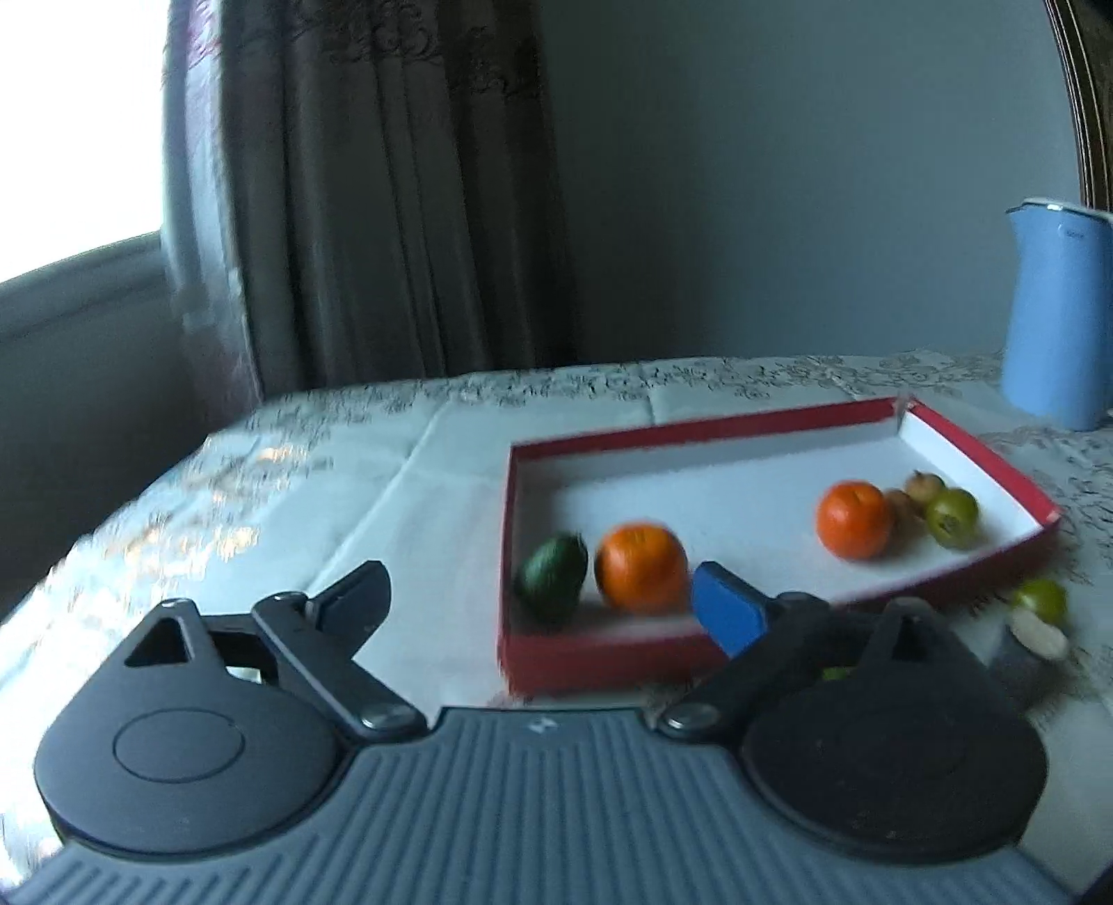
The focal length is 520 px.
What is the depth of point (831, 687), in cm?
6.0
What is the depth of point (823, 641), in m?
0.077
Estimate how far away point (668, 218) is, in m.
1.084
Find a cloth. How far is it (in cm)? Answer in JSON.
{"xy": [365, 209], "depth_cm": 72.4}
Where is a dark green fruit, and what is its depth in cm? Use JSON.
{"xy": [550, 579], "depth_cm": 21.8}
